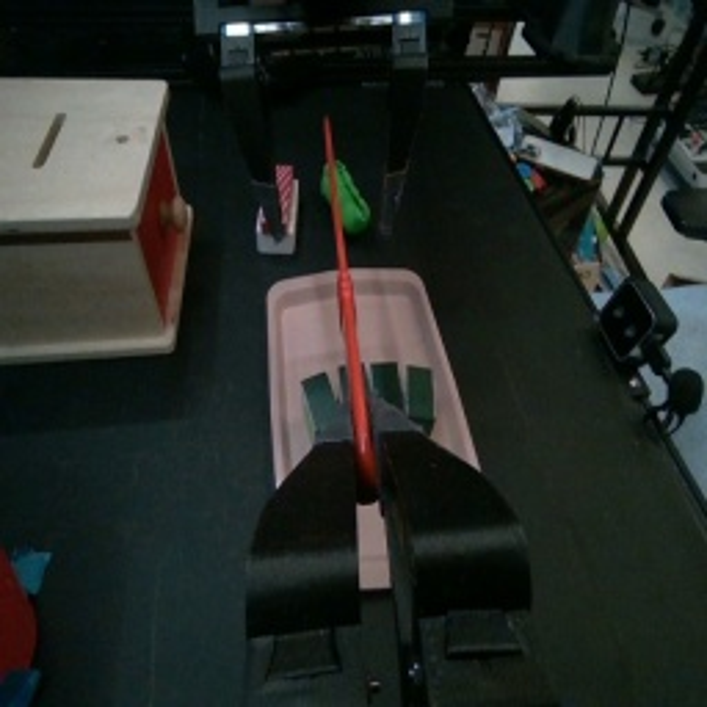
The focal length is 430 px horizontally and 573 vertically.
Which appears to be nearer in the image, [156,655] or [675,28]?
[156,655]

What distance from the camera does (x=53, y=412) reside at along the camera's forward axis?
1.016 feet

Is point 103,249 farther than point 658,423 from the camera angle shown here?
No

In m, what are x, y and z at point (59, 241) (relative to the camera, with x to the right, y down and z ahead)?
(-0.190, -0.056, 0.276)

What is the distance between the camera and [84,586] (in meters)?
0.255

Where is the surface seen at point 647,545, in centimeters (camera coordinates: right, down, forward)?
(20.0, 9.7, 29.3)

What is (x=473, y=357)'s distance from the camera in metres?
0.362

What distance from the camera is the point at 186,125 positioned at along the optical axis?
50.4 centimetres

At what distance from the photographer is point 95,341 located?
0.330 meters

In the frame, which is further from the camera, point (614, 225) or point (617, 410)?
point (614, 225)

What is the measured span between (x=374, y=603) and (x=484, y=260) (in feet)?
0.883

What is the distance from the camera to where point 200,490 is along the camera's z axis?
28.9 cm

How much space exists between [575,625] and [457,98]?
1.645ft

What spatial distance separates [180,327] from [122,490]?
0.111m

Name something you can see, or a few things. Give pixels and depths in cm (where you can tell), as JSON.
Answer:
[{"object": "box", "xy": [84, 211], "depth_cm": 26.7}, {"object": "board", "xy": [310, 332], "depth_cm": 35.9}, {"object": "knife", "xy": [343, 277]}]

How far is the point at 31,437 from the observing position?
0.981ft

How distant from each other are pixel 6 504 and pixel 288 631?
29.7 cm

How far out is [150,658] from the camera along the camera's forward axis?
239 mm
